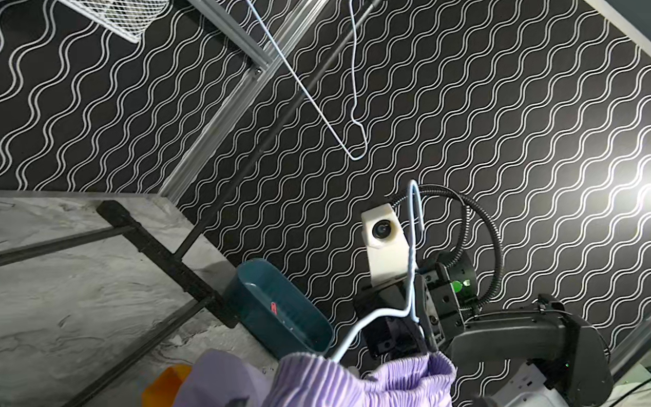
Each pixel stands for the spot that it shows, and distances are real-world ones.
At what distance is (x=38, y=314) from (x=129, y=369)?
117 millimetres

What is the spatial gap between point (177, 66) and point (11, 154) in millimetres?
294

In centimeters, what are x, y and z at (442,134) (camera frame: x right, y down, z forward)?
(27.1, -14.8, 76.7)

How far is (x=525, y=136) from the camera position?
0.716 meters

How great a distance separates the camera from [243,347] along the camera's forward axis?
642 mm

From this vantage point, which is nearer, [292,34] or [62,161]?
[62,161]

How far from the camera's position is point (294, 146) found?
34.36 inches

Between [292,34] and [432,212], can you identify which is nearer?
[432,212]

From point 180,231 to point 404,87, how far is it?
599mm

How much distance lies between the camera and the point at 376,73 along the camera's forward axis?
2.663 ft

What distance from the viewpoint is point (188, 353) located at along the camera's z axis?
545 mm

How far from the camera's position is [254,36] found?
2.687 feet

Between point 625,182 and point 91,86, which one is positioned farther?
point 625,182

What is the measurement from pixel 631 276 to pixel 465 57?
0.576 metres

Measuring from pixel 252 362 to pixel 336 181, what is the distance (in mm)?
415

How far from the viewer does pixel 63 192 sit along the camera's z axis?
25.93 inches

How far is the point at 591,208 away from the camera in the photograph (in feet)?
2.233

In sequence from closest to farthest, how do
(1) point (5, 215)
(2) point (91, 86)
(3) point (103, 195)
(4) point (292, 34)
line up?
(1) point (5, 215) < (2) point (91, 86) < (3) point (103, 195) < (4) point (292, 34)

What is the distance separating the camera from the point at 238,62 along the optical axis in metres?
0.837

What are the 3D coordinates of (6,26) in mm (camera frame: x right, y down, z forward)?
(-379, -197, 475)

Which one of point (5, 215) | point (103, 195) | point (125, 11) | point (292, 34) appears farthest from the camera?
point (292, 34)

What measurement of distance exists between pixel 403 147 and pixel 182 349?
0.576 meters

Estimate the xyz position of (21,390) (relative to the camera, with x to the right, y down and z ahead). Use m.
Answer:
(-0.296, 0.175, 0.369)
